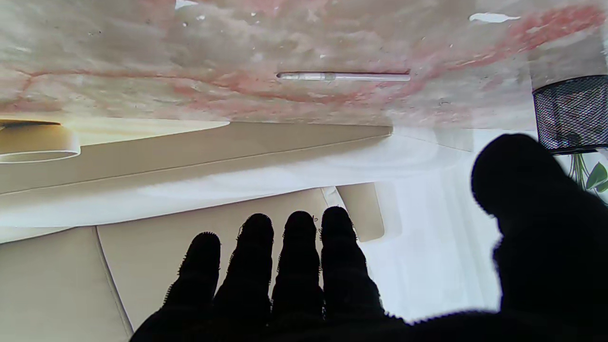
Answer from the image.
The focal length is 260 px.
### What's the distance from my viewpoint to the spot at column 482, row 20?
It's about 21.2 centimeters away.

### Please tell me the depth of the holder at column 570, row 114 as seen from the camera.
Close to 35.3 centimeters.

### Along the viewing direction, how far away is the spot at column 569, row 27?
The depth is 22.4 centimeters.

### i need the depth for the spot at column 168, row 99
Estimated at 36.7 centimeters.

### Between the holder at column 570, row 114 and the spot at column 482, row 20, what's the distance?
27.2 centimeters

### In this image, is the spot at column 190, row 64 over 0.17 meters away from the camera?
Yes

